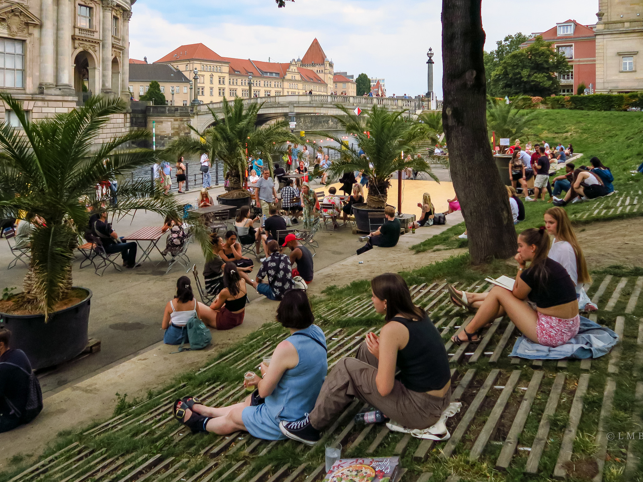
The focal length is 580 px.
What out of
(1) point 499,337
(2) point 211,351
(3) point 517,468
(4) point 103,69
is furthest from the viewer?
(4) point 103,69

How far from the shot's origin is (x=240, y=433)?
4480 mm

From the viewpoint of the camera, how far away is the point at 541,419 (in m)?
3.86

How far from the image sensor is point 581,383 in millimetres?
4257

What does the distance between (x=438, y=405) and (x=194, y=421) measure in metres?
1.98

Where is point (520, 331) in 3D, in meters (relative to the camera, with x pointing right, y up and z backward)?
(1.81, -0.83, -5.24)

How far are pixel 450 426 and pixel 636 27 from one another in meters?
57.2

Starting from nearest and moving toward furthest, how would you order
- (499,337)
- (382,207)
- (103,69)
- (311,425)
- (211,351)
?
(311,425) → (499,337) → (211,351) → (382,207) → (103,69)

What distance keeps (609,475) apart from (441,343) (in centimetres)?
121

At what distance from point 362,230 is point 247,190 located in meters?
5.04

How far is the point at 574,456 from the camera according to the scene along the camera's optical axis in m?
3.41

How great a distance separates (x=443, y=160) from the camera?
678 inches

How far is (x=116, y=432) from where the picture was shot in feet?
16.1

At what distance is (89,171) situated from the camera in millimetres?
7471

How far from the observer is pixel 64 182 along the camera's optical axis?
7.24 metres

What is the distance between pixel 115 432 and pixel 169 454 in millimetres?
806

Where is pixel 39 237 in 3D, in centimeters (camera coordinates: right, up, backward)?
(-336, 5, -689)

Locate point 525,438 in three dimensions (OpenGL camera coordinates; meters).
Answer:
(1.30, -1.26, -3.68)

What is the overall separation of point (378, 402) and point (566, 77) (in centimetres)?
7366

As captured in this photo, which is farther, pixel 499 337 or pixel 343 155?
pixel 343 155

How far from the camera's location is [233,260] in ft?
30.3

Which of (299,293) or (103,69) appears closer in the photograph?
(299,293)

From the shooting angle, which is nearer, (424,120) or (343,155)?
(343,155)
